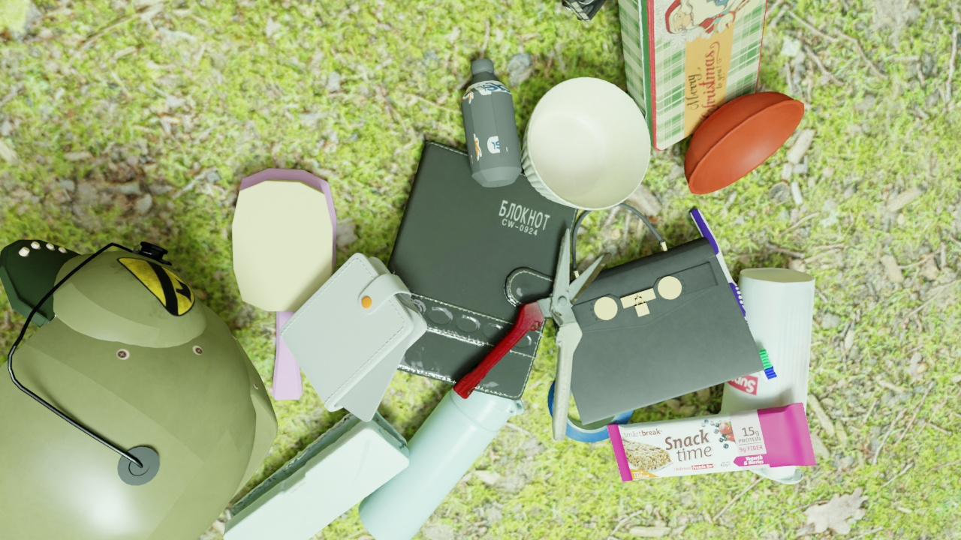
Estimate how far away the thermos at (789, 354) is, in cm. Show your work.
Edges: (774, 268), (759, 475)
Physical size across the view ≈ 22.2 cm
Apparent size = √((774 - 759)² + (475 - 268)²) = 208 px
Focal length ≈ 690 px
Depth = focal length · physical size / apparent size = 690 · 22.2 / 208 = 73.6 cm
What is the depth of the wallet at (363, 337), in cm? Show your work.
Edges: (407, 288), (313, 387)
Physical size across the view ≈ 11.6 cm
Apparent size = √((407 - 313)² + (387 - 288)²) = 137 px
Depth = focal length · physical size / apparent size = 690 · 11.6 / 137 = 58.4 cm
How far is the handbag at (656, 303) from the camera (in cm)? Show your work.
Edges: (569, 391), (748, 323)
Physical size across the view ≈ 18.8 cm
Apparent size = √((748 - 569)² + (391 - 323)²) = 191 px
Depth = focal length · physical size / apparent size = 690 · 18.8 / 191 = 67.9 cm
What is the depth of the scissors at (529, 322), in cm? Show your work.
Edges: (570, 231), (458, 395)
Physical size across the view ≈ 18.4 cm
Apparent size = √((570 - 458)² + (395 - 231)²) = 199 px
Depth = focal length · physical size / apparent size = 690 · 18.4 / 199 = 63.8 cm
